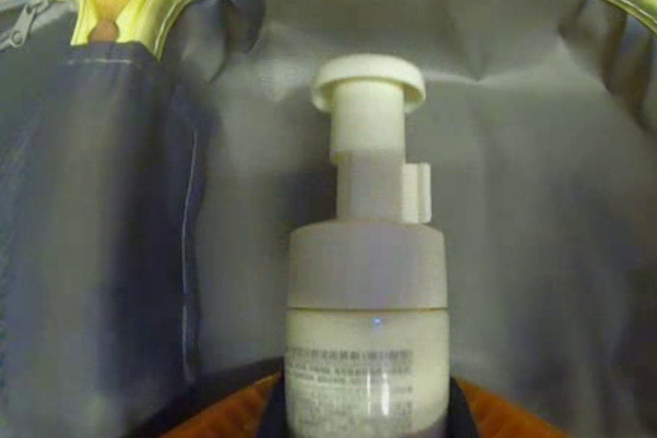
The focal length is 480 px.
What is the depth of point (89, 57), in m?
0.113
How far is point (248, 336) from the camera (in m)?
0.148
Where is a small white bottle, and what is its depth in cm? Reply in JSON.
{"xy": [366, 363], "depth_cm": 10.0}
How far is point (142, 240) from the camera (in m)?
0.119
